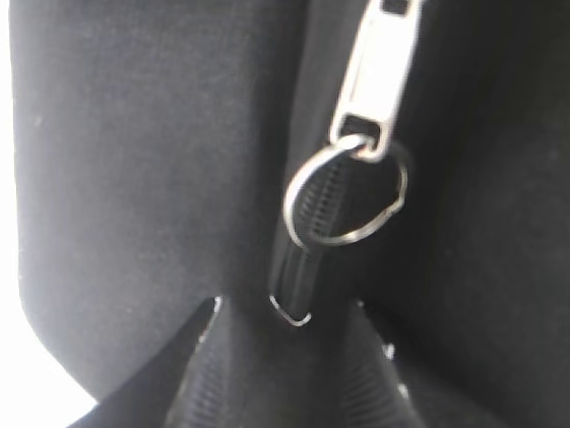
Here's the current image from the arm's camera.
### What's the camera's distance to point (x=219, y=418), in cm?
Roughly 10.7cm.

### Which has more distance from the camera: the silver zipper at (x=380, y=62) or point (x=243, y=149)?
Point (x=243, y=149).

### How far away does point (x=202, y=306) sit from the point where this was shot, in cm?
Roughly 10.8cm.

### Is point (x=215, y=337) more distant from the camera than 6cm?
Yes.

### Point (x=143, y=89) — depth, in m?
Roughly 0.118m.

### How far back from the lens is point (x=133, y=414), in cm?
Roughly 7.2cm.

